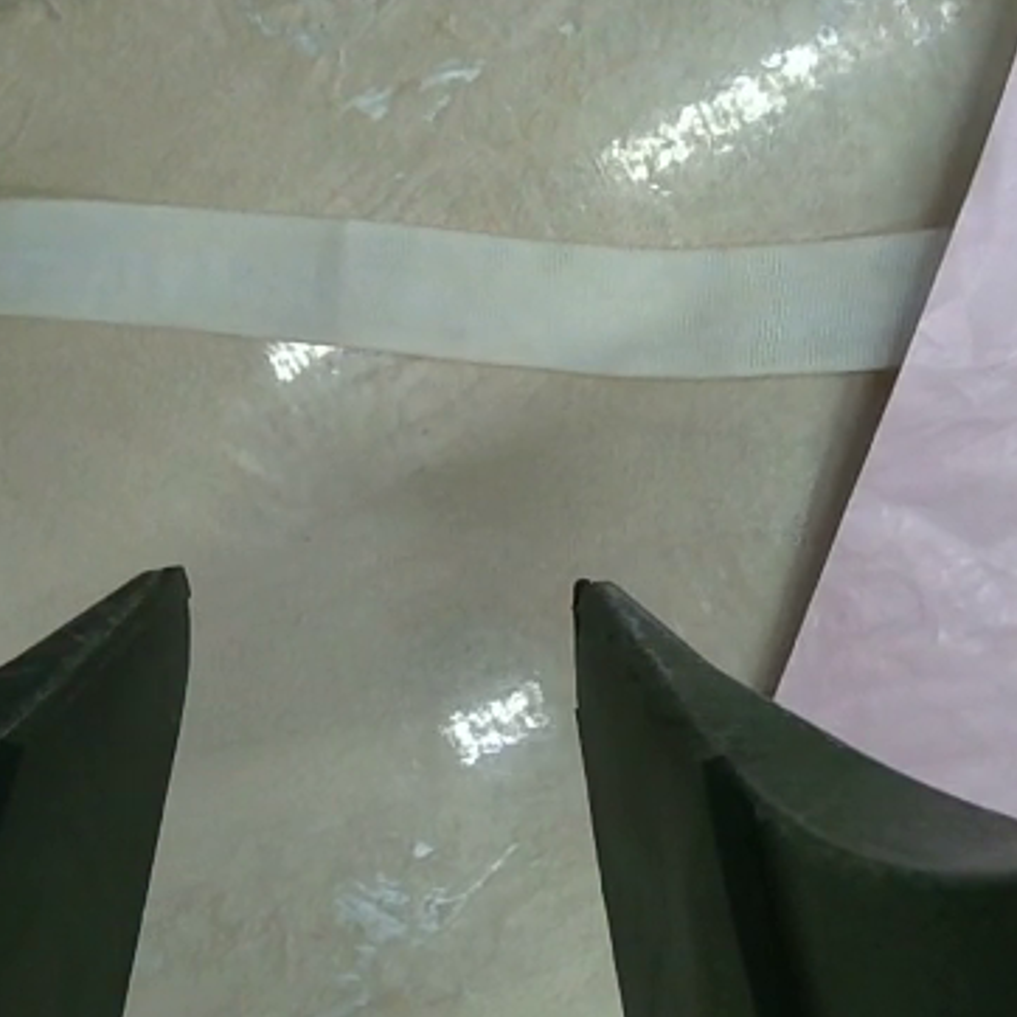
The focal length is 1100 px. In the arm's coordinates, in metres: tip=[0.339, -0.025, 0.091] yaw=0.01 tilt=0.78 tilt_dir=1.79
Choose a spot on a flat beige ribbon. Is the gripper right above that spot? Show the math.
Flat beige ribbon: pixel (366, 287)
Going straight down, the gripper lands at: (469, 509)
Offset right in the image ~ -0.020 m
Offset up in the image ~ 0.044 m
Image right, in the arm's axes = (cos(yaw), sin(yaw)) = (cos(0.01), sin(0.01)) = (1.000, 0.010)
Image up, in the arm's axes = (-sin(yaw), cos(yaw)) = (-0.010, 1.000)
Move = offset right * image right + offset up * image up = -0.020 * (1.000, 0.010) + 0.044 * (-0.010, 1.000) = (-0.020, 0.044) m
Target = tip + move = (0.339, -0.025) + (-0.020, 0.044) = (0.319, 0.019) m
Length of the move = sqrt((-0.020)**2 + 0.044**2) = 0.048 m
Lined up (within 0.02 m)? 0.048 >= 0.02, so no
